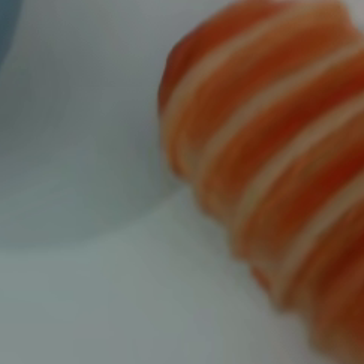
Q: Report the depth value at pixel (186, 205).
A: Approximately 26.9 cm.
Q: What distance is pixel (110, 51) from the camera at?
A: Roughly 29.1 cm from the viewpoint.
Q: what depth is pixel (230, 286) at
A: Looks like 25.9 cm.
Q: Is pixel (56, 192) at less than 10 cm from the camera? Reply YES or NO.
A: NO
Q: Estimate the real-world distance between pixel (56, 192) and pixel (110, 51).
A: Straight line: 4.9 cm.
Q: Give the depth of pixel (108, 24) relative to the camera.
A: It's 29.5 cm away.
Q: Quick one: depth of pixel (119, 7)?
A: Somewhere near 29.6 cm.
